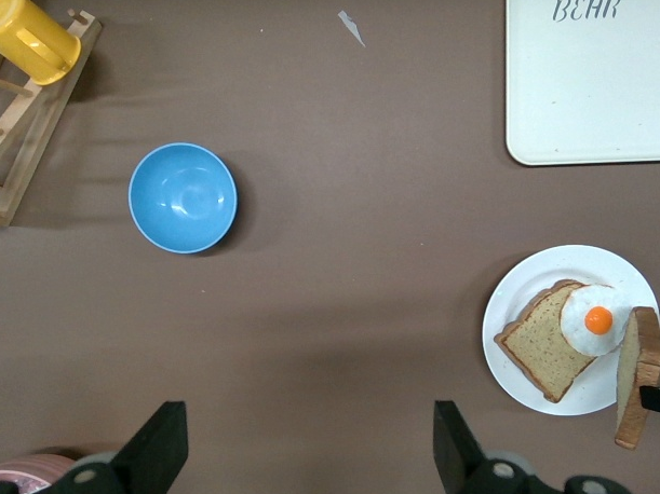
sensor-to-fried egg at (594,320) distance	19.9 in.
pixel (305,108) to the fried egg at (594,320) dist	17.8 in.
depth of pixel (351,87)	21.2 in.
